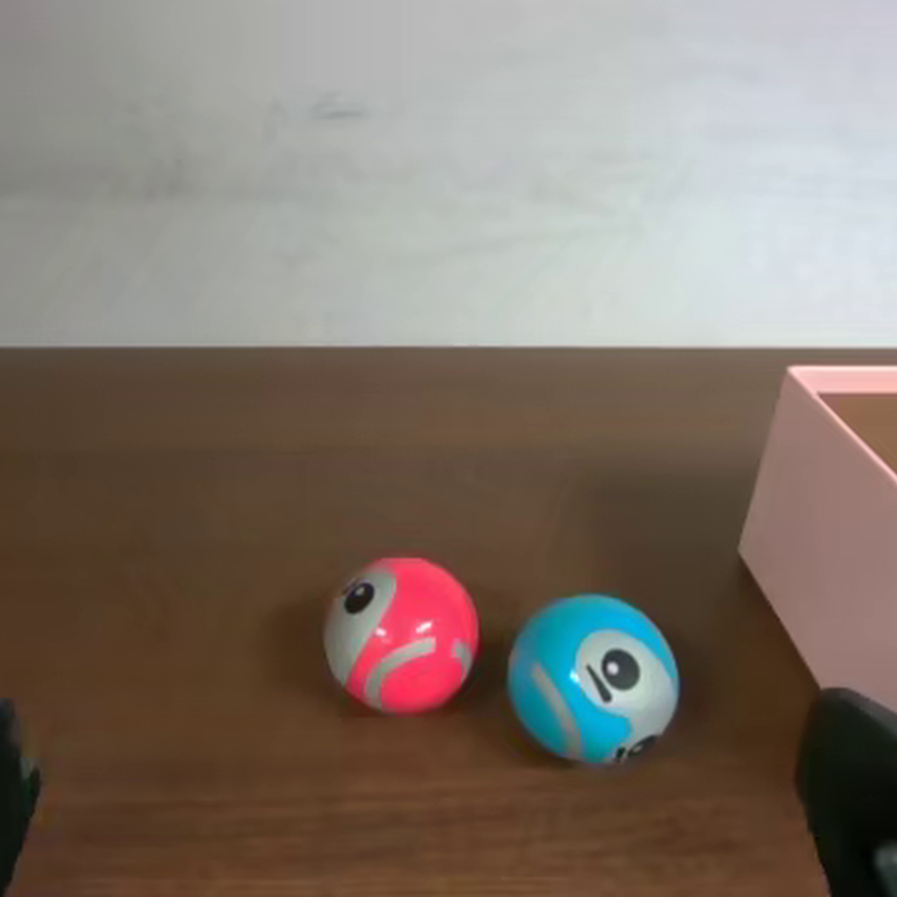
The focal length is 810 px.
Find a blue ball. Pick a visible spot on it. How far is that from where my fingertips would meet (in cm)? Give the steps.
Where the fingertips would meet: at (416, 736), depth ≈ 9.5 cm
Blue ball: at (596, 683), depth ≈ 26.6 cm
Ahead = object depth - fingertip depth = 26.6 - 9.5 = 17.1 cm
Right of the fingertips ≈ 5.7 cm
Down from the fingertips ≈ 4.3 cm
Distance = sqrt(ahead^2 + right^2 + down^2) = sqrt(17.1^2 + 5.7^2 + 4.3^2) = 18.5 cm
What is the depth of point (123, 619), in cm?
35.5
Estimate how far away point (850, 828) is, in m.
0.085
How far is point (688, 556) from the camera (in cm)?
40.1
